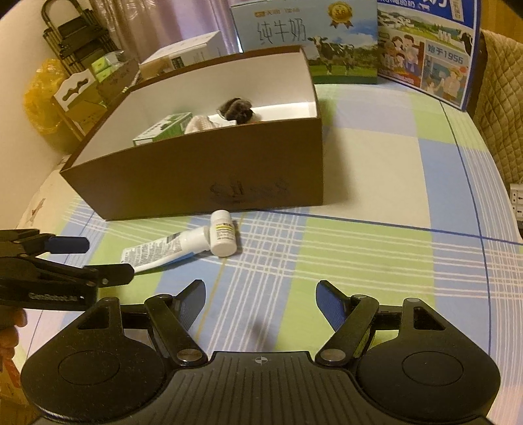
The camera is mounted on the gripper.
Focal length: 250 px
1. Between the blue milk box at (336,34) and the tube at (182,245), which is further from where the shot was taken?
blue milk box
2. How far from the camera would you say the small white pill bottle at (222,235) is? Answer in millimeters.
252
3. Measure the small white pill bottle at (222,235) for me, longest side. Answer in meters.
0.053
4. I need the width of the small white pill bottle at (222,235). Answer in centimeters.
2.8
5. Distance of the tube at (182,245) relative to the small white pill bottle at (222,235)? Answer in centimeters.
4.8
